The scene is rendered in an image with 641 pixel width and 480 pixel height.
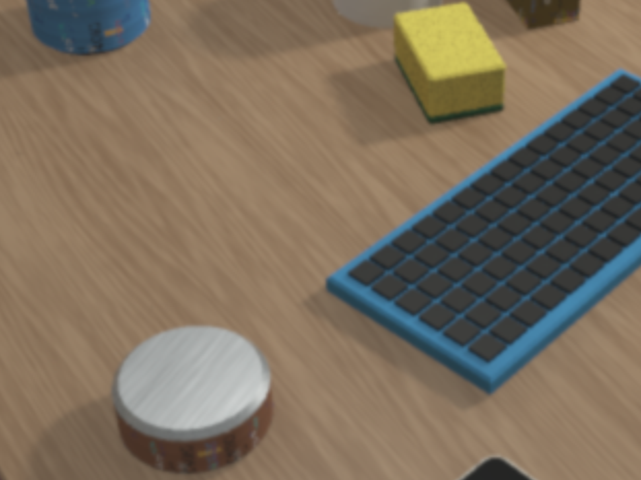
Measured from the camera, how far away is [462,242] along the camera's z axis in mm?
915

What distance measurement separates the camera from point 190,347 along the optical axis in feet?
2.727

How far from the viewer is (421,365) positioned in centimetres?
86.1

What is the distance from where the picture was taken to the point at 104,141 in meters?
1.035

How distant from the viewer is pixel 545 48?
110.2 cm

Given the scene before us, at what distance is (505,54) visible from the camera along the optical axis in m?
1.097

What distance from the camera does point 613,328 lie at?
87.6cm

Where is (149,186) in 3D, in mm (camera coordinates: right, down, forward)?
(-112, -35, 995)

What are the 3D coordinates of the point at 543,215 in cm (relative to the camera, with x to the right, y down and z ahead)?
(14.1, -1.6, 93.3)

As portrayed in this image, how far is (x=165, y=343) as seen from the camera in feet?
2.738

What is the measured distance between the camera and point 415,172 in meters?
0.996
